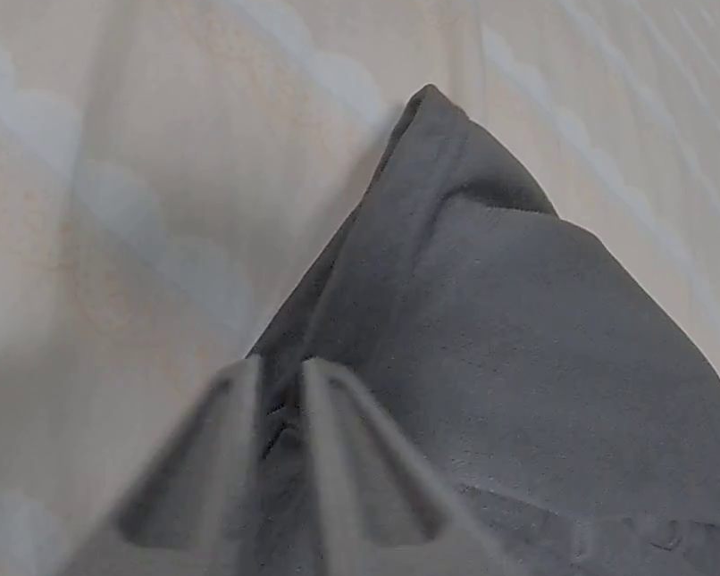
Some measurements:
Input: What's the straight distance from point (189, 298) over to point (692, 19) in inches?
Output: 18.4 inches
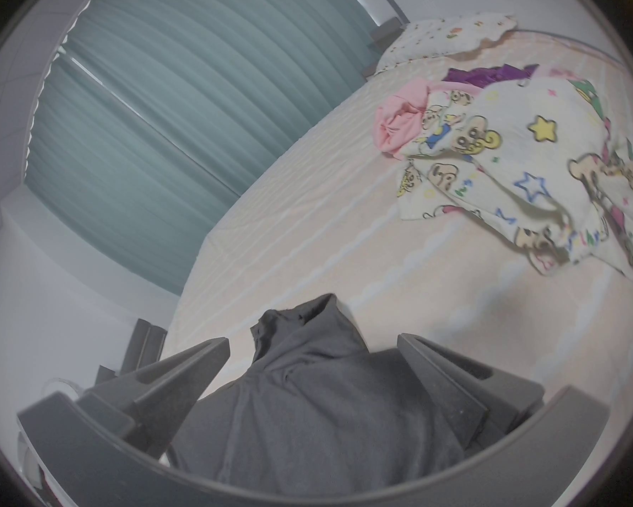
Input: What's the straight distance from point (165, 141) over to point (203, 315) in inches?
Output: 54.3 inches
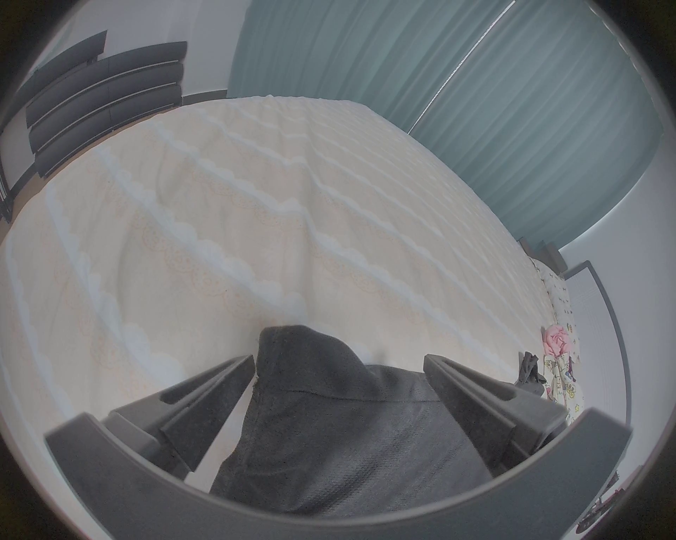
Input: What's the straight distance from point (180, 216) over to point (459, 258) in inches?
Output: 14.6 inches
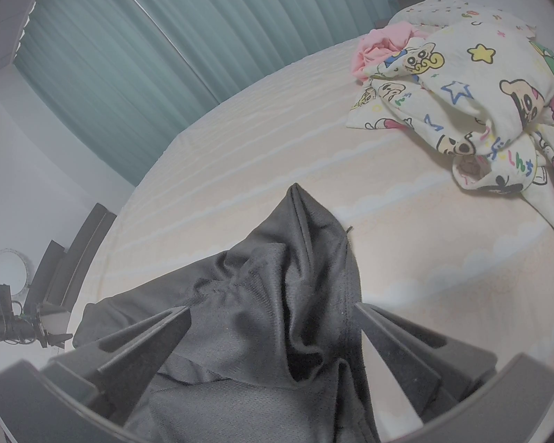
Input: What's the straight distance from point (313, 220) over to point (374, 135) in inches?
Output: 5.8 inches
